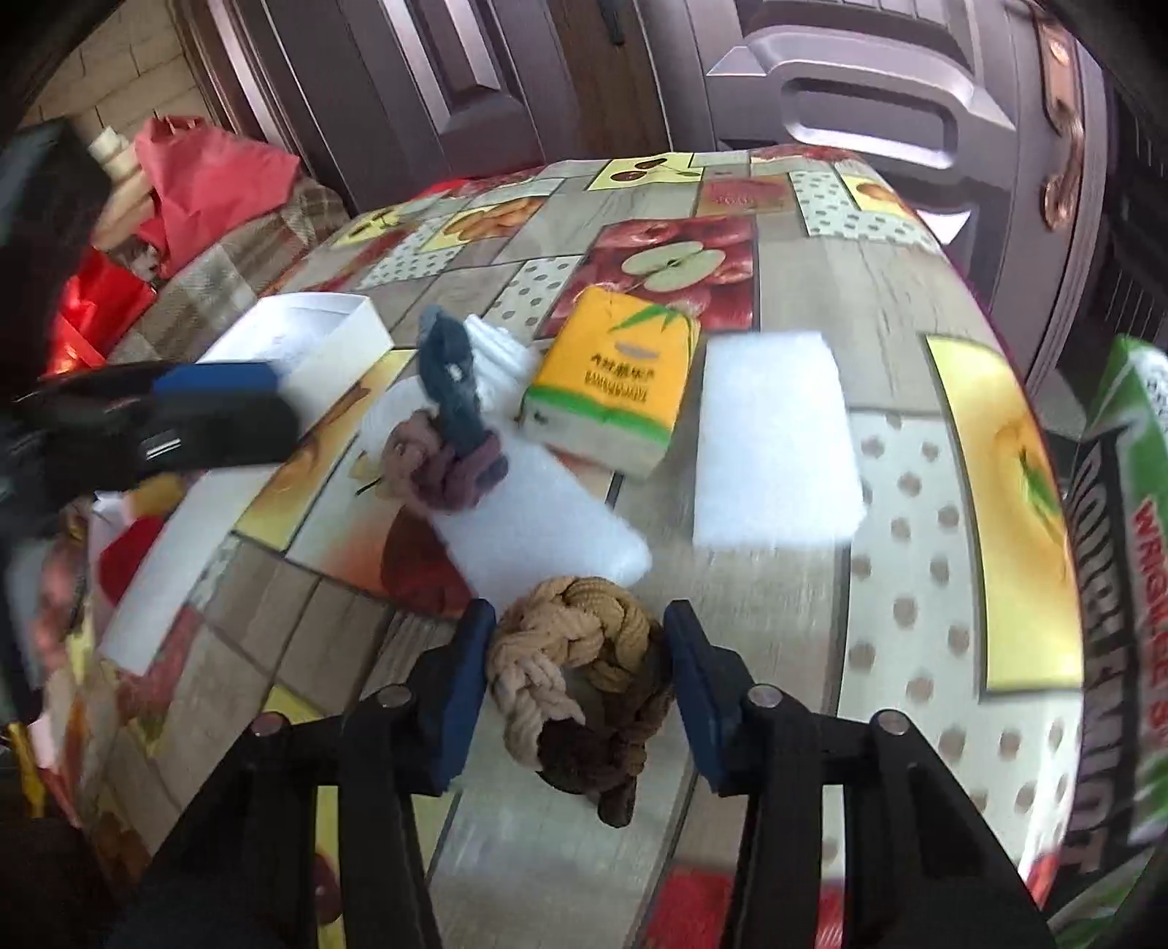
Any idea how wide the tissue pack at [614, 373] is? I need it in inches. Approx. 2.1 in
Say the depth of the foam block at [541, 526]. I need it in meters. Approx. 0.141 m
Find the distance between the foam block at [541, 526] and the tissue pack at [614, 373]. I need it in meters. Approx. 0.061 m
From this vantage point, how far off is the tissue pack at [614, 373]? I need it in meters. Approx. 0.157 m
